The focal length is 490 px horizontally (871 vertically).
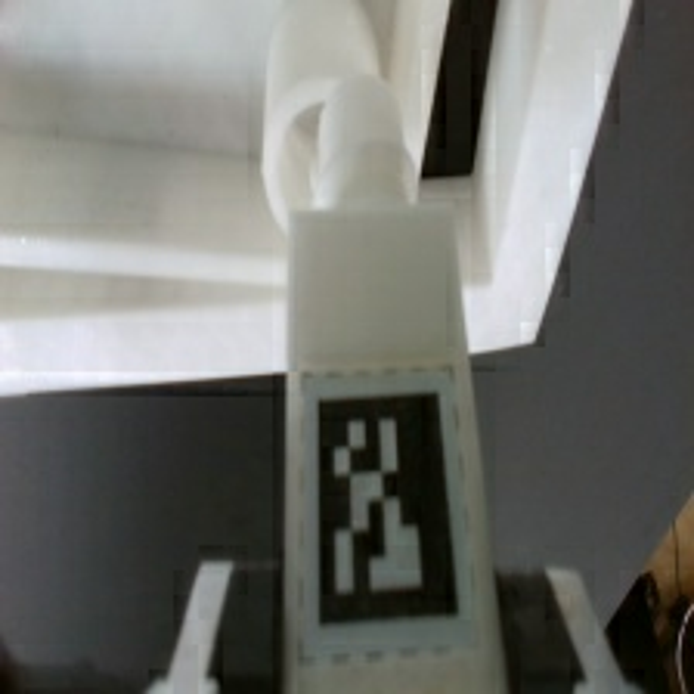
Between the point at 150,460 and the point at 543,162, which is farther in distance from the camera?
the point at 150,460

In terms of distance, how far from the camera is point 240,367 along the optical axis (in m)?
0.162

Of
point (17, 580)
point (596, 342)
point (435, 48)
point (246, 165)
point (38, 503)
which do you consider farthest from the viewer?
point (17, 580)

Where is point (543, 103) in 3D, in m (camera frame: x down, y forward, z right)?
(-0.035, 0.127, 0.050)

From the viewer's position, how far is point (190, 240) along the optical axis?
139mm

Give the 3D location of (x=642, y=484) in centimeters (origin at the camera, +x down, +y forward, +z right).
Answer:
(4.7, 28.5, 16.9)

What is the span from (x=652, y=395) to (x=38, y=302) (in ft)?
0.864

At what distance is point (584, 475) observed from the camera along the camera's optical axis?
0.275m

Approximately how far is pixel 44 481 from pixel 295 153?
17.5 centimetres

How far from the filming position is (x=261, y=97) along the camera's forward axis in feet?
0.484

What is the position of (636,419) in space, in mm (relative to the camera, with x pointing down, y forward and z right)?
(23, 253, 147)

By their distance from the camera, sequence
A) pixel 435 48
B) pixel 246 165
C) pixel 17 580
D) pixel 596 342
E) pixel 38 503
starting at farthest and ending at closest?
pixel 17 580, pixel 38 503, pixel 596 342, pixel 246 165, pixel 435 48

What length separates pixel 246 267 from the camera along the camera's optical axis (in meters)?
0.142

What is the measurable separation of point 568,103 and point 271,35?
0.267 feet

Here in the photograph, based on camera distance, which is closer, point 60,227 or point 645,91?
point 60,227

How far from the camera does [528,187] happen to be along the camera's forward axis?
139 millimetres

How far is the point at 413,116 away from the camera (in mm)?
123

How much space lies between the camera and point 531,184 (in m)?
0.139

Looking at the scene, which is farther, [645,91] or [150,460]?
[150,460]

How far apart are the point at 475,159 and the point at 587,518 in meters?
0.191

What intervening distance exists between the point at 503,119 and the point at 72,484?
220 mm

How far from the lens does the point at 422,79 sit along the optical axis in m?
0.118

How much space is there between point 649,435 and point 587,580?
10.2cm
